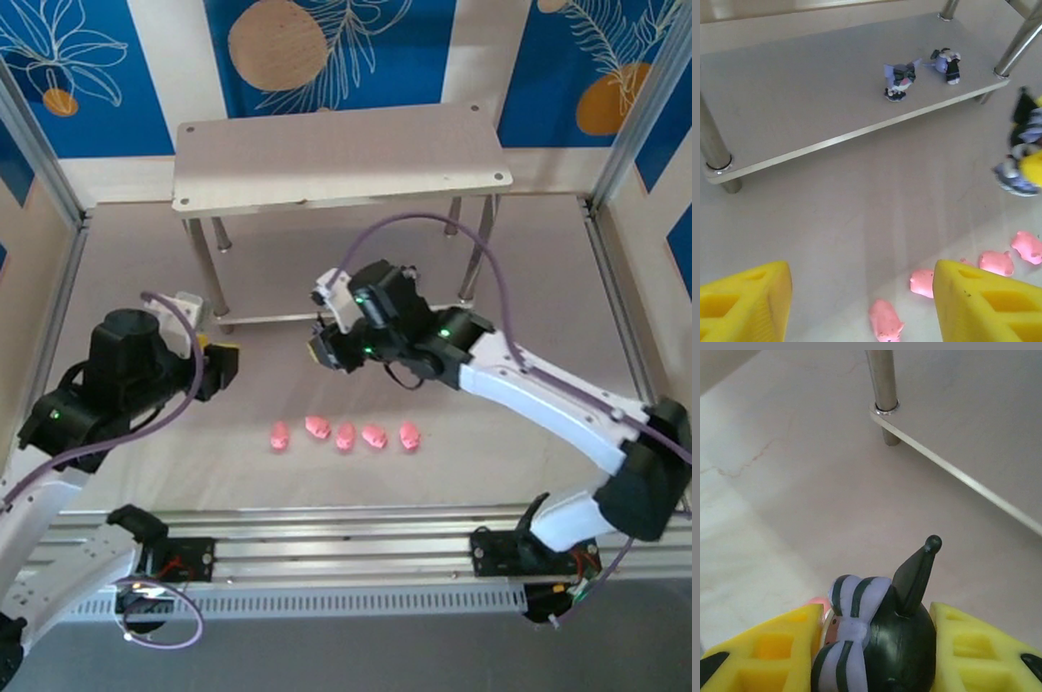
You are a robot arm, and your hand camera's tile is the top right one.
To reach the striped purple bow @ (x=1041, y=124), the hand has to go right.
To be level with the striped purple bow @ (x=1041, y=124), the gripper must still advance 0.08 m.
